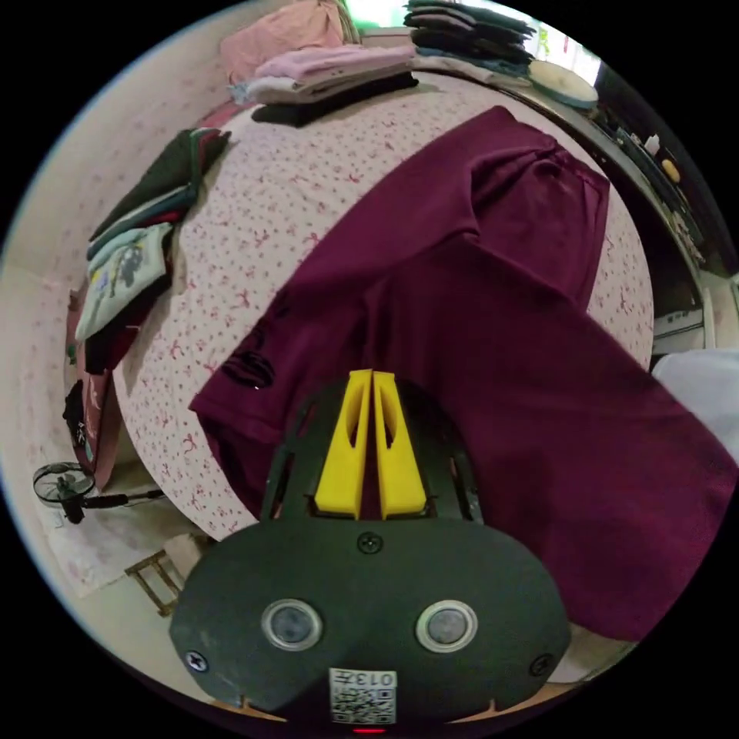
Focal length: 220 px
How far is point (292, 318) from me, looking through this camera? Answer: I'd say 226 mm.
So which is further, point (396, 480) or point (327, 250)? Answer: Point (327, 250) is further.
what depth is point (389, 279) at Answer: I'd estimate 212 mm.
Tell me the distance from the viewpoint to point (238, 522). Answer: Approximately 241 mm.
